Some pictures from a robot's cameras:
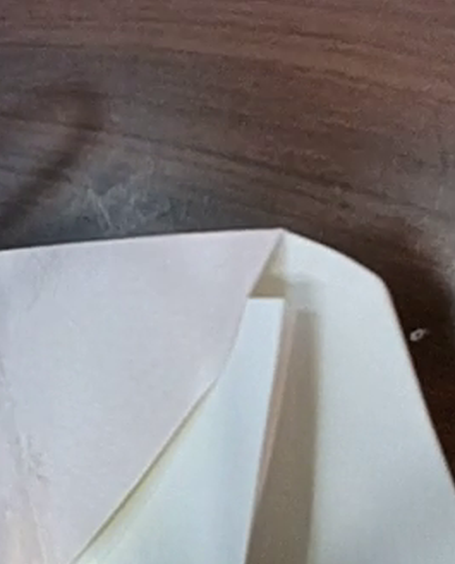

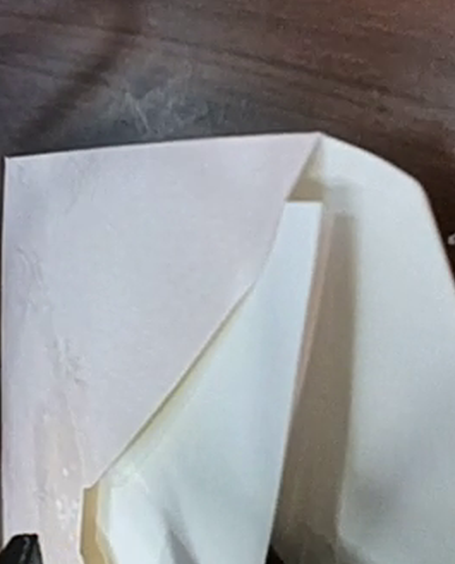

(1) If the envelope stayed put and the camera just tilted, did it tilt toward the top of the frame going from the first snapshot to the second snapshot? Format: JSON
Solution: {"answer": "no"}
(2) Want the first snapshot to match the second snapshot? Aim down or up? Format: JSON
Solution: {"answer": "down"}
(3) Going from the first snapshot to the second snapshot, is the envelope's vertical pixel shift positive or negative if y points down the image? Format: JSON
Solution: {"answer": "negative"}
